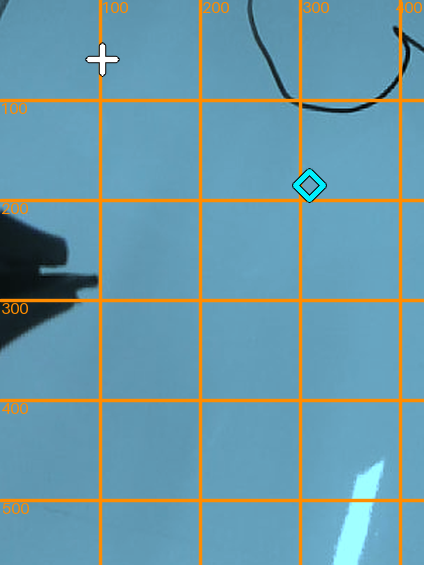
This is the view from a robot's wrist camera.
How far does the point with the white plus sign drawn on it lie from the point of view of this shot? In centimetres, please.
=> approximately 40.5cm
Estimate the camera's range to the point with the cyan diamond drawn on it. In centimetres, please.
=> approximately 36.6cm
